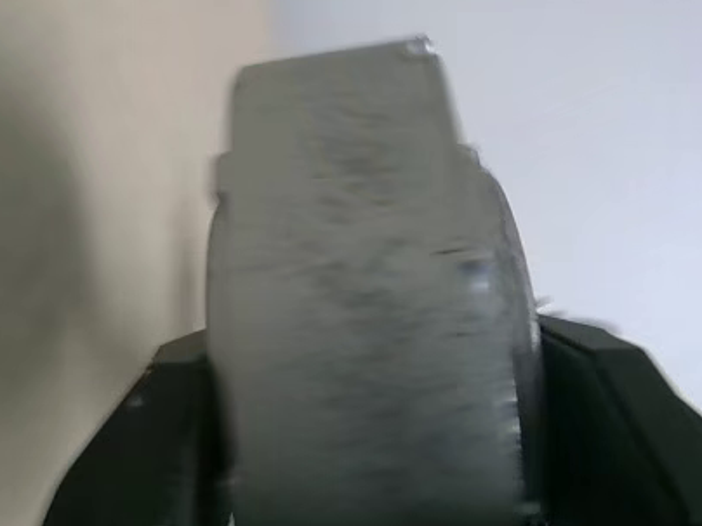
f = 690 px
Report the depth value at pixel x=171, y=481.
1) 28.8 cm 2) 10.7 cm 3) 6.5 cm 4) 17.5 cm
3
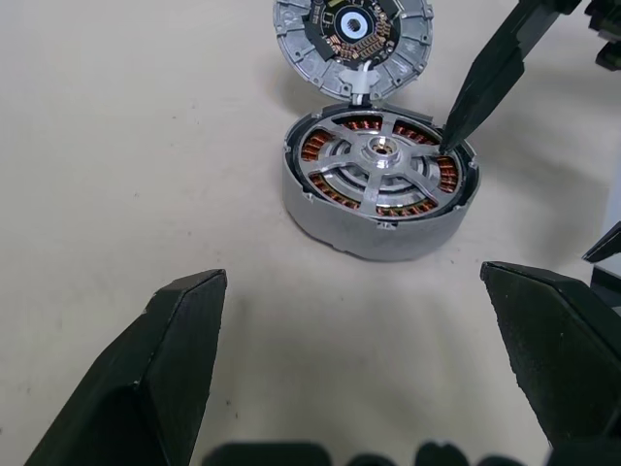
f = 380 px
Report the depth value at pixel x=191, y=218.
1) 18.1 cm 2) 25.6 cm
1
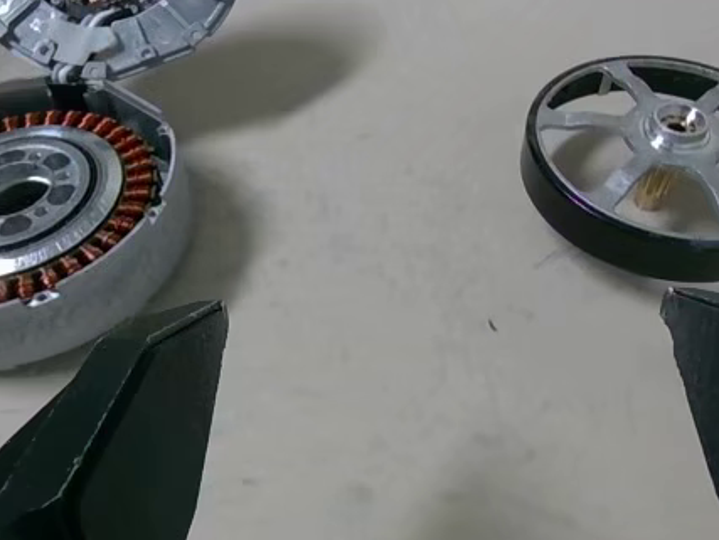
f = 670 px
Report the depth value at pixel x=74, y=52.
1) 20.7 cm 2) 12.2 cm
1
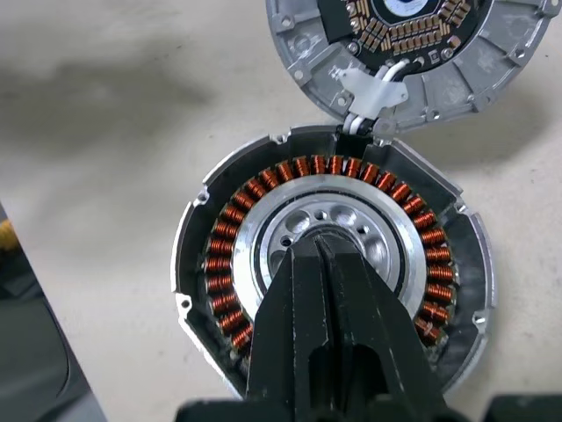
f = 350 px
Report the depth value at pixel x=466, y=145.
1) 7.3 cm 2) 15.0 cm
2
